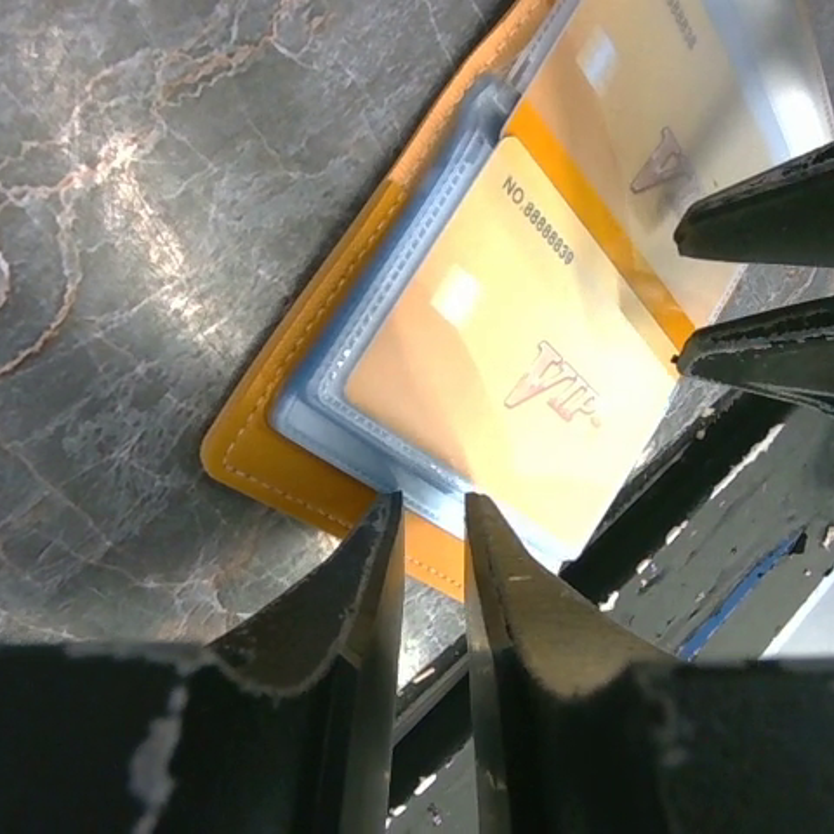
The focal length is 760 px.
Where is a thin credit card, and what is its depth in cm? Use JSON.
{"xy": [509, 372], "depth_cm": 14.9}
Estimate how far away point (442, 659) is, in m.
0.19
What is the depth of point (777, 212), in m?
0.15
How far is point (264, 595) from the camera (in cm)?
14.4
